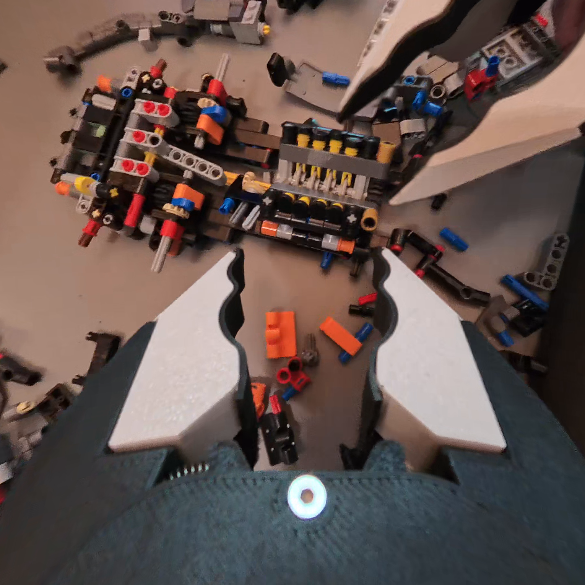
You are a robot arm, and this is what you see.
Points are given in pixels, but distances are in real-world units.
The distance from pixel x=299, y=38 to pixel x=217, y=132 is 0.091 metres.
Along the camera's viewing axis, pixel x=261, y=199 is 0.154 metres out.
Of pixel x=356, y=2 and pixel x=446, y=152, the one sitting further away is pixel x=356, y=2.
